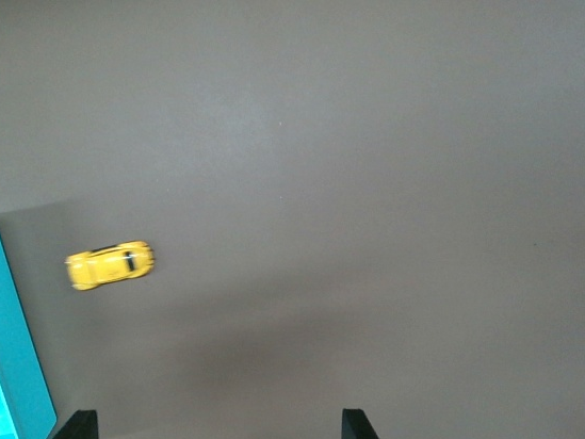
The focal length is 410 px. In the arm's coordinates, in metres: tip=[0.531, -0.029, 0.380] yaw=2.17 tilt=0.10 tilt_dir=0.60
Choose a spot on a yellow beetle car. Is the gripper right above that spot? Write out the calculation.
Yellow beetle car: pixel (129, 260)
Where the gripper would land: (239, 253)
Gap right in the image ≈ -0.143 m
Gap up in the image ≈ -0.005 m
Image right, in the arm's axes = (cos(yaw), sin(yaw)) = (cos(2.17), sin(2.17)) = (-0.564, 0.826)
Image up, in the arm's axes = (-sin(yaw), cos(yaw)) = (-0.826, -0.564)
Move = gap right * image right + gap up * image up = -0.143 * (-0.564, 0.826) + (-0.005) * (-0.826, -0.564) = (0.085, -0.115) m
New position = tip + move = (0.531, -0.029) + (0.085, -0.115) = (0.616, -0.144) m
Distance to move = sqrt(0.085^2 + (-0.115)^2) = 0.143 m
Lined up (within 0.02 m)? 0.143 >= 0.02, so no
